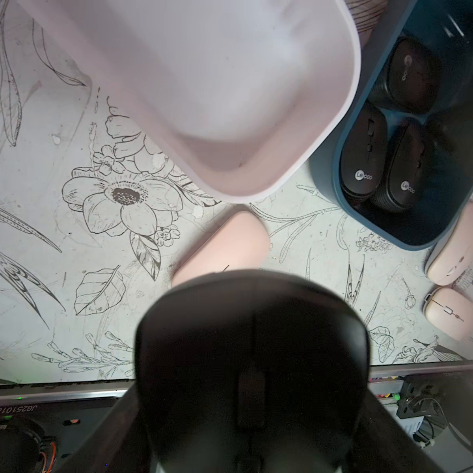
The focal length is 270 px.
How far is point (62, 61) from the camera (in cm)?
20.7
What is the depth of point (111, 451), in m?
0.06
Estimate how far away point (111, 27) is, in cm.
21.0
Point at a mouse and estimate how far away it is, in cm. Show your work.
Position in the image: (452, 312)
Opposite edges: (439, 329), (462, 294)
Apparent size = √((462 - 439)² + (329 - 294)²) = 42 px
True size ≈ 5.8 cm
Distance from the camera = focal length · true size / apparent size = 270 · 5.8 / 42 = 37.3 cm
